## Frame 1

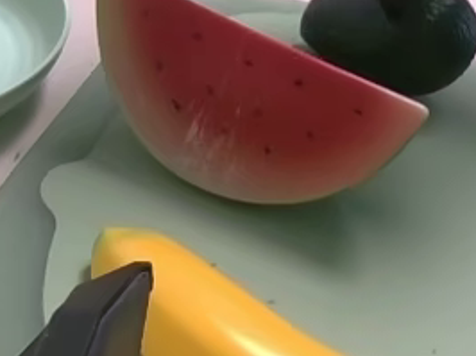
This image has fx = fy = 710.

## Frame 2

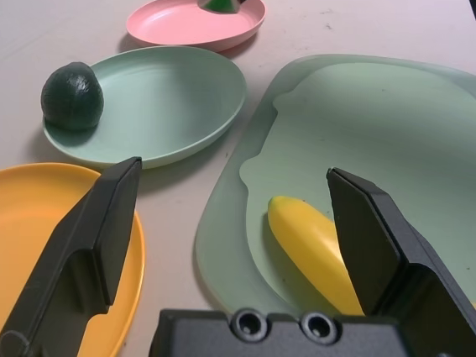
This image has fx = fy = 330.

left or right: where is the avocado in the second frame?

Left

